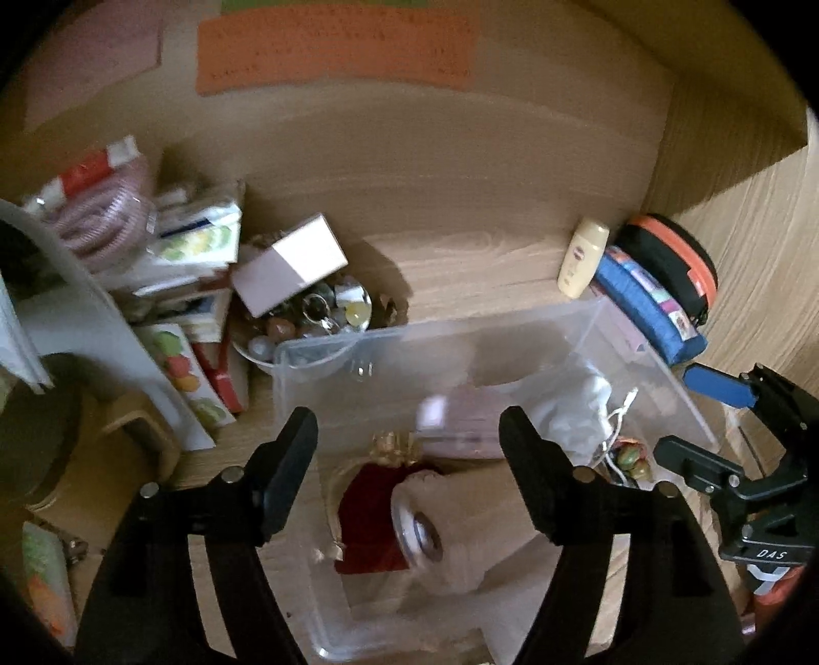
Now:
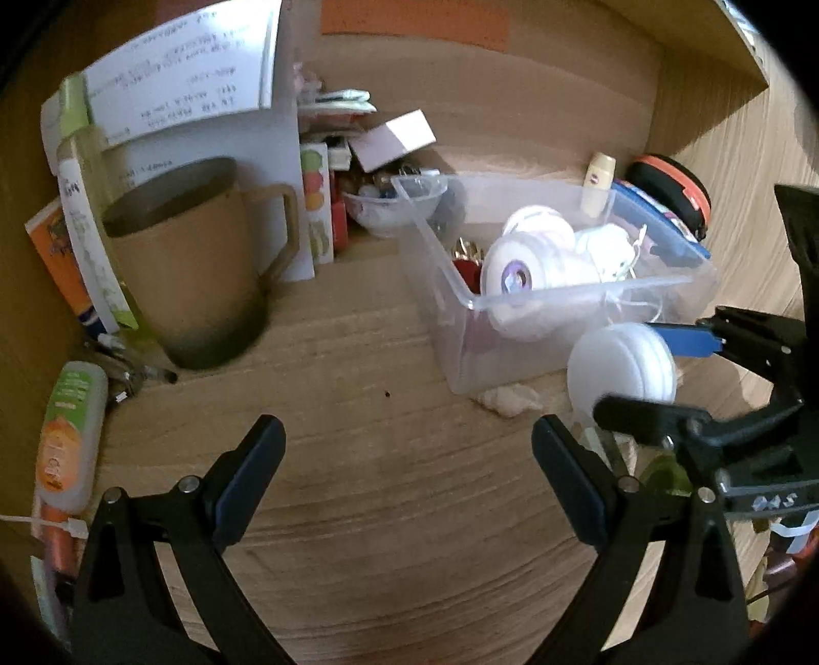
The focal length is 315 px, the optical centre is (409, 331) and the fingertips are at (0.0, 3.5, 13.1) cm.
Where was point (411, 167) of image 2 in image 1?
[319, 297]
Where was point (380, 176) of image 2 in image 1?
[274, 322]
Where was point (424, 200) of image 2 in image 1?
[327, 362]
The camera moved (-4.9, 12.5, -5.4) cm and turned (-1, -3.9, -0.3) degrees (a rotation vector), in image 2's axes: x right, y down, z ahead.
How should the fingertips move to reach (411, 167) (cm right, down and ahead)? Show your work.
In image 1: (319, 297)
Lens distortion: too large to triangulate
Depth by eye ≈ 26.3 cm
Right of the camera ≈ 0.2 cm
Down from the camera ≈ -15.1 cm
From the fingertips = (right, down, depth) - fingertips = (0.2, -15.1, 26.3) - (0.0, 3.5, 13.1) = (0.2, -18.6, 13.2) cm
Between the fingers? no
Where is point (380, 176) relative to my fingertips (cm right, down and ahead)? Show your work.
In image 1: (274, 322)
Lens distortion: too large to triangulate
Depth by eye ≈ 24.7 cm
Right of the camera ≈ -2.5 cm
Down from the camera ≈ -13.3 cm
From the fingertips = (right, down, depth) - fingertips = (-2.5, -13.3, 24.7) - (0.0, 3.5, 13.1) = (-2.5, -16.8, 11.6) cm
Between the fingers? no
